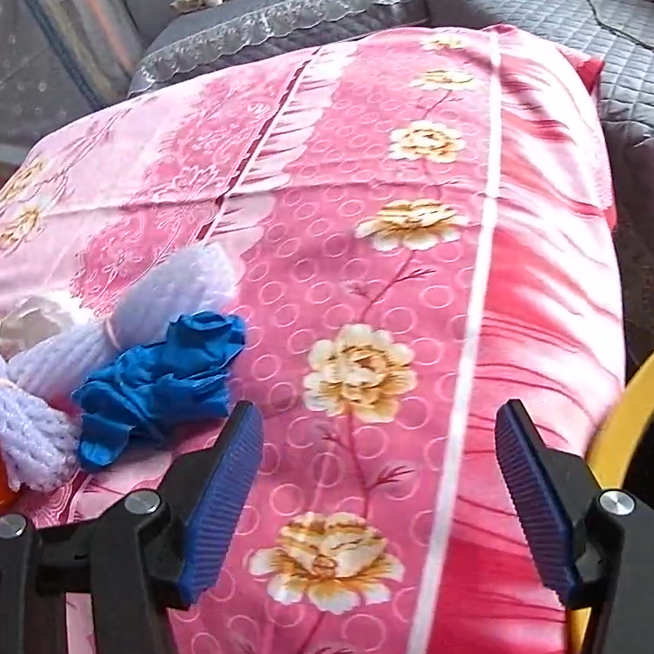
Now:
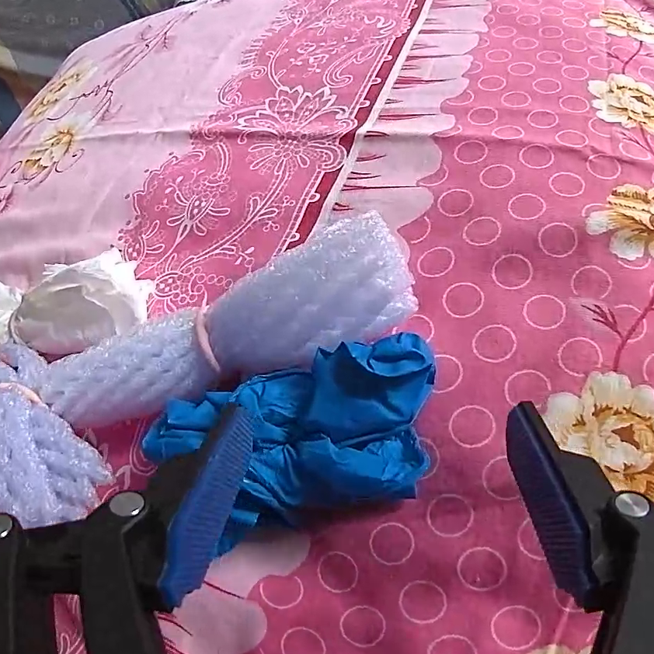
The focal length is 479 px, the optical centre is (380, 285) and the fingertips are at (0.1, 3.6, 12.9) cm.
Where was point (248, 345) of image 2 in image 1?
[134, 328]
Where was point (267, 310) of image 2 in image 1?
[141, 303]
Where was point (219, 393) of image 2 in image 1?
[117, 359]
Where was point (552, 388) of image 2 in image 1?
[316, 338]
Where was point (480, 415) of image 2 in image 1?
[271, 359]
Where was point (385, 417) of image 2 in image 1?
[205, 359]
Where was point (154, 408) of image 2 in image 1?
[83, 376]
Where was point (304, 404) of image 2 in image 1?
[160, 355]
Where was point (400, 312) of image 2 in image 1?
[218, 298]
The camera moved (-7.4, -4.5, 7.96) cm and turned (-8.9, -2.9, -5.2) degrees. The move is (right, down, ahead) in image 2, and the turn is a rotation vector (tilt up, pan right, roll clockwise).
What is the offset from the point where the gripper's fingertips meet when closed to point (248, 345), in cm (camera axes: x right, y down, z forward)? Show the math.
Match in image 1: (134, 328)
Lens distortion: significant, but it mostly cancels in the depth
Corrected for the turn = (134, 328) rotated by (8.9, 2.9, 5.2) degrees = (164, 232)
Disparity in y = 232 − 345 = -113 px
Pixels from centre = 232 − 285 = -53 px
Depth = (focal length × move down − pixels from centre × move ahead) / disparity = (479 × (-4.5) − (-53) × 7.96) / (-113) = (-2155.5 − (-421.88)) / (-113) = -1733.62 / (-113) = 15.3 cm
Right of the camera ≈ -4.4 cm
Down from the camera ≈ 2.0 cm
Offset = (right, down, depth) − fingertips = (-4.4, 2.0, 15.3) − (0.1, 3.6, 12.9) = (-4.5, -1.6, 2.4) cm
Would the fingertips close on that exact spot? no
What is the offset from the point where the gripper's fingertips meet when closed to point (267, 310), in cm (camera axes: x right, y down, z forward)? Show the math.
Match in image 1: (141, 303)
Lens distortion: significant, but it mostly cancels in the depth
Corrected for the turn = (141, 303) rotated by (8.9, 2.9, 5.2) degrees = (171, 208)
Disparity in y = 208 − 310 = -102 px
Pixels from centre = 208 − 285 = -77 px
Depth = (focal length × move down − pixels from centre × move ahead) / disparity = (479 × (-4.5) − (-77) × 7.96) / (-102) = (-2155.5 − (-612.92)) / (-102) = -1542.58 / (-102) = 15.1 cm
Right of the camera = (x − centre x) × depth / focal length = (267 − 380) × 15.1 / 479 = -3.6 cm
Down from the camera = (y − centre y) × depth / focal length = (310 − 285) × 15.1 / 479 = 0.8 cm
Offset = (right, down, depth) − fingertips = (-3.6, 0.8, 15.1) − (0.1, 3.6, 12.9) = (-3.7, -2.8, 2.2) cm
Would the fingertips close on that exact spot? no
